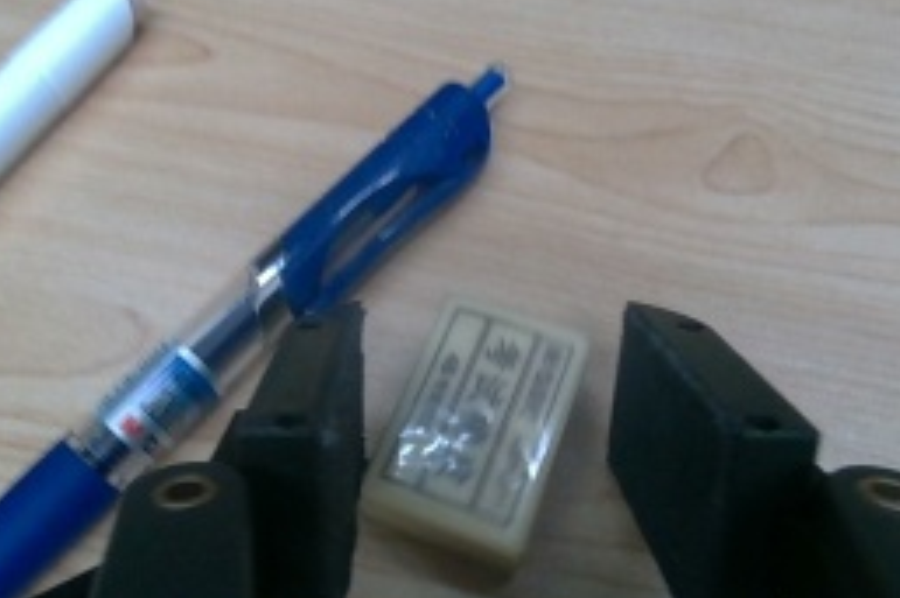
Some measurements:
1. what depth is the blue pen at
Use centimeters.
Roughly 12.6 centimetres.
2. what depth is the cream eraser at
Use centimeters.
Roughly 10.2 centimetres.
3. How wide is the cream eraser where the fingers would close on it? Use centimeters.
I'd say 2.1 centimetres.
